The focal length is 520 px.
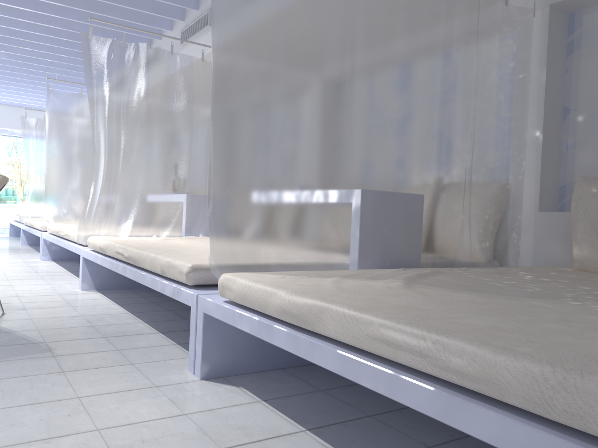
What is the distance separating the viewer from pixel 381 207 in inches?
93.7

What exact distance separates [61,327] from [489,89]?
2.53m

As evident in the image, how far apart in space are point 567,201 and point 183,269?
7.45 ft

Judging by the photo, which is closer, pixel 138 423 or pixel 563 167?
pixel 138 423

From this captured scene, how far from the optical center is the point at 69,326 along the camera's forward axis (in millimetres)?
2606

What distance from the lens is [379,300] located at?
1.34 m

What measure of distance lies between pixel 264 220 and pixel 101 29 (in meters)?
4.60

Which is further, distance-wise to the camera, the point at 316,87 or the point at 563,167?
the point at 563,167

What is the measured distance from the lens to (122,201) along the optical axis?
12.9 feet

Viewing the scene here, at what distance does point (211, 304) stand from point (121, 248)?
128 cm

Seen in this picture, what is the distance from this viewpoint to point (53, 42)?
600 centimetres

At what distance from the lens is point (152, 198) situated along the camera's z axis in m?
4.04

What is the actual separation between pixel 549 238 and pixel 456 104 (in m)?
0.95

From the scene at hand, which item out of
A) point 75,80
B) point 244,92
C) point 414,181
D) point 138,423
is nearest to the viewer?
point 138,423

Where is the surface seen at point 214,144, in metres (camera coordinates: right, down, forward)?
(-0.32, -0.30, 1.94)

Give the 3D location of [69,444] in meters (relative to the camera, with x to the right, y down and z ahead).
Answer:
(-0.58, 0.56, 1.32)

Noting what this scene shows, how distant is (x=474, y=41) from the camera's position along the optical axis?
8.90 ft

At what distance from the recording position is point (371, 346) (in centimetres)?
113

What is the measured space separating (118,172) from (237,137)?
2217mm

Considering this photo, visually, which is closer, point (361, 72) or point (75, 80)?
point (361, 72)

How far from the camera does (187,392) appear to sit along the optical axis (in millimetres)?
1733

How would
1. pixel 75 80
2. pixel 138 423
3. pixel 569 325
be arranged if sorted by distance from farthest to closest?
pixel 75 80 > pixel 138 423 > pixel 569 325

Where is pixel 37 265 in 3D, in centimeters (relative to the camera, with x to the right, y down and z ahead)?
(-260, 41, 516)
